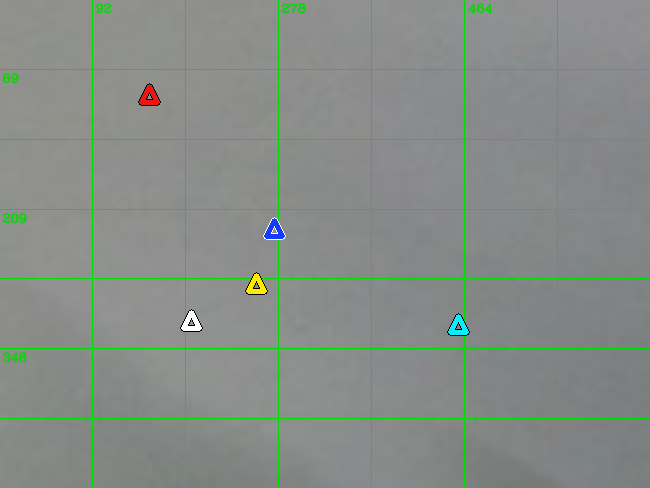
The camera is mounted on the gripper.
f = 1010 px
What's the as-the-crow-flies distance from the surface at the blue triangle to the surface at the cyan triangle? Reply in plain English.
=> Best guess: 1 inch.
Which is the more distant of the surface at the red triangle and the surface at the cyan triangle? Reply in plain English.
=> The surface at the red triangle is further away.
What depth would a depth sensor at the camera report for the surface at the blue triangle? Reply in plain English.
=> 6 inches from the camera.
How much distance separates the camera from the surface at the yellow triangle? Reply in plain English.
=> 6 inches, roughly.
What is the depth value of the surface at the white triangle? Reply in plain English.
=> Estimated at 6 inches.
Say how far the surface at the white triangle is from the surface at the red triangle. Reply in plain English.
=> Somewhere around 2 inches.
